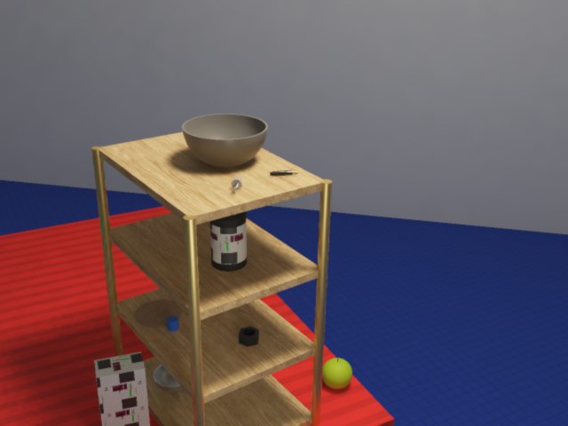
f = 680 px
Q1. Straight-line distance, the surface at (x=373, y=419) to the bottle @ (x=229, y=242)? Use meters.
A1. 0.53

Q2. Of the two, the bottle @ (x=229, y=242) and the coaster @ (x=156, y=313), which one is farther back?
A2. coaster

Q3. Give the 3D distance separating the bowl @ (x=224, y=130) and the coaster @ (x=156, y=313). Use meters.
A3. 0.42

Q4. What's the depth of the nut @ (x=248, y=336) in this frame? Use meters.
A4. 1.35

